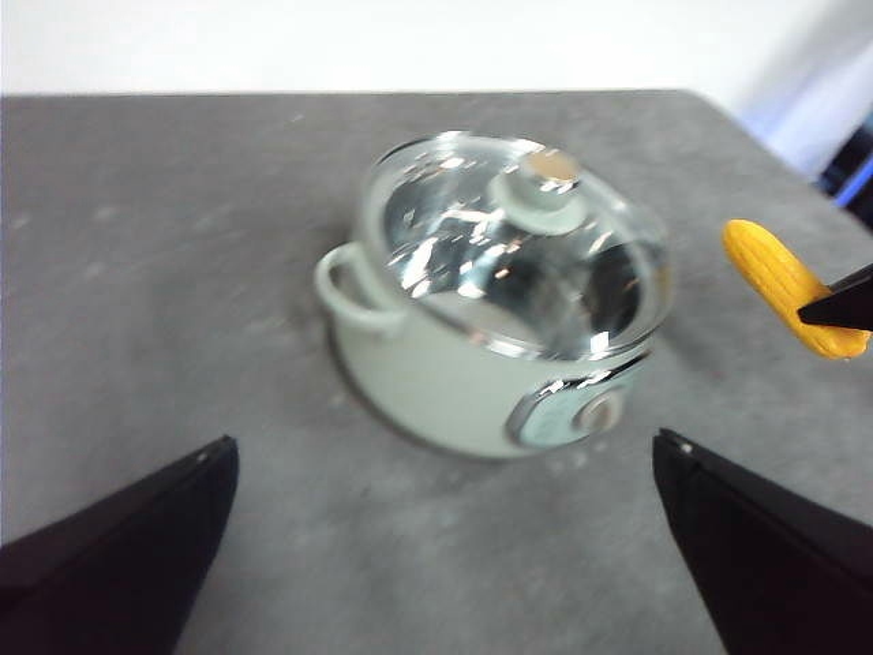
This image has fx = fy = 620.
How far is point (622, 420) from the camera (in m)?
0.54
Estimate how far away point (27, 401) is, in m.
0.42
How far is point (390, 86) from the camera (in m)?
0.83
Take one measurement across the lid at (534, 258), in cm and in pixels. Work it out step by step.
Real size ≈ 23.1 cm
Endpoints: (385, 155), (644, 335)
Size in the image = √((644 − 385)² + (335 − 155)²) = 315 px
